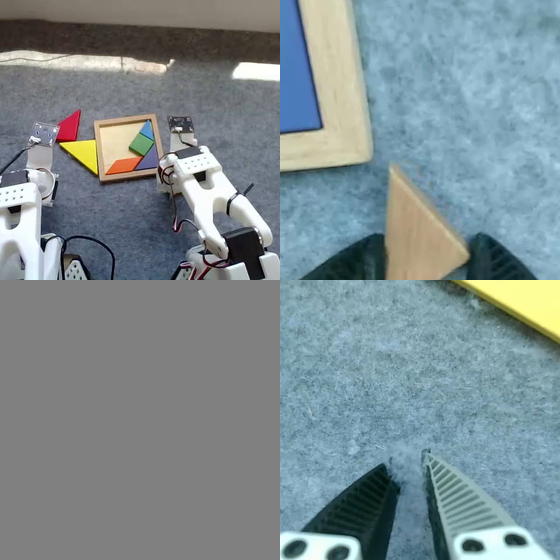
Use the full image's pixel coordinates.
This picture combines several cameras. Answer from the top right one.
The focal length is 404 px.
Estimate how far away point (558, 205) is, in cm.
12.5
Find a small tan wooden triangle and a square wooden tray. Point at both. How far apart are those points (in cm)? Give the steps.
Small tan wooden triangle: at (419, 246), depth ≈ 12.2 cm
Square wooden tray: at (343, 91), depth ≈ 10.7 cm
Gap in the image plane ≈ 4.8 cm
Depth gap = 12.2 - 10.7 = 1.5 cm
Distance = √(gap in the image plane² + depth gap²) = √(4.8² + 1.5²) = 5.0 cm
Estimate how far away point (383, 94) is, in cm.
11.4
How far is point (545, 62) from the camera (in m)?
0.11
